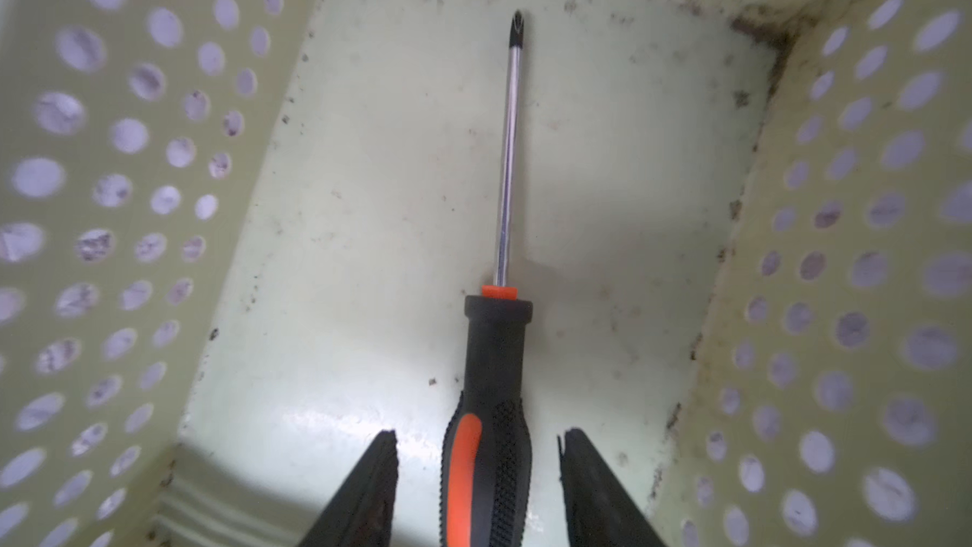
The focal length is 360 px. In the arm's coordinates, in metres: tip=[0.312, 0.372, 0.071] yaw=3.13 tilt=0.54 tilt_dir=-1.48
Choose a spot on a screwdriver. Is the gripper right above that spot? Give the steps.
Screwdriver: at (489, 371)
Where the gripper would land: (489, 411)
Gap right in the image ≈ 0.000 m
Gap up in the image ≈ 0.012 m
Image right, in the arm's axes = (cos(yaw), sin(yaw)) = (cos(3.13), sin(3.13)) = (-1.000, 0.012)
Image up, in the arm's axes = (-sin(yaw), cos(yaw)) = (-0.012, -1.000)
Move = gap right × image right + gap up × image up = 0.000 × (-1.000, 0.012) + 0.012 × (-0.012, -1.000) = (0.000, -0.012) m
Goal = tip + move = (0.312, 0.372) + (0.000, -0.012) = (0.312, 0.360) m
Length of the move = √(0.000² + (-0.012)²) = 0.012 m
Lined up (within 0.02 m)? 0.012 < 0.02, so yes
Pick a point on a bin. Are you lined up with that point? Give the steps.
Bin: at (137, 155)
Where the gripper would land: (489, 411)
Gap right in the image ≈ -0.100 m
Gap up in the image ≈ 0.073 m
Image right, in the arm's axes = (cos(yaw), sin(yaw)) = (cos(3.13), sin(3.13)) = (-1.000, 0.012)
Image up, in the arm's axes = (-sin(yaw), cos(yaw)) = (-0.012, -1.000)
Move = gap right × image right + gap up × image up = -0.100 × (-1.000, 0.012) + 0.073 × (-0.012, -1.000) = (0.099, -0.074) m
Goal = tip + move = (0.312, 0.372) + (0.099, -0.074) = (0.411, 0.298) m
Length of the move = √(0.099² + (-0.074)²) = 0.124 m
Lined up (within 0.02 m)? 0.124 ≥ 0.02, so no
